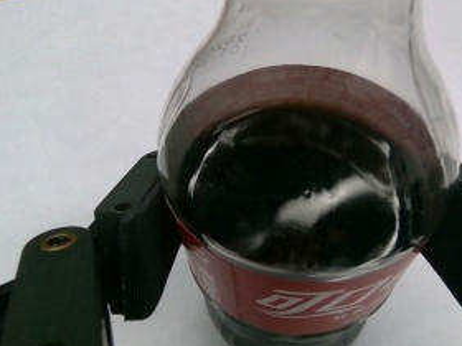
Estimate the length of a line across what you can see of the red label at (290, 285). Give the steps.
Actual span: about 4.8 cm
Opposite edges: (192, 272), (385, 298)
Span in the image = sqrt((385 - 192)^2 + (298 - 272)^2) = 195 px
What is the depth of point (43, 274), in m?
0.061
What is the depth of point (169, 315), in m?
0.152
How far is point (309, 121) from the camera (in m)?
0.068
